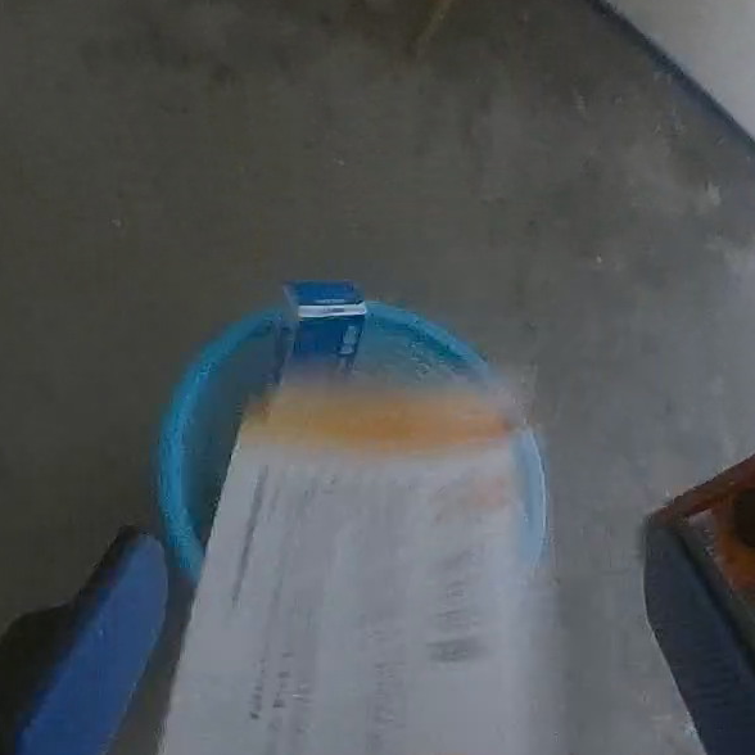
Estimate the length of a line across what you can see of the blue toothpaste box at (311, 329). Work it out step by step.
True size ≈ 5.4 cm
Opposite edges: (283, 329), (364, 329)
Apparent size = 364 - 283 = 81 px
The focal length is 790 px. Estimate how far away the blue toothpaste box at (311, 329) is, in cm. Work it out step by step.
Depth = focal length * true size / apparent size = 790 * 5.4 / 81 = 52.7 cm
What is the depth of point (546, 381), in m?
0.847
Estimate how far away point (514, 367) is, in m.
0.842
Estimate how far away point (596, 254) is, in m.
0.966
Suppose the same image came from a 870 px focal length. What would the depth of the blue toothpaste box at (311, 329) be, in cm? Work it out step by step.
Depth = focal length * true size / apparent size = 870 * 5.4 / 81 = 58.0 cm
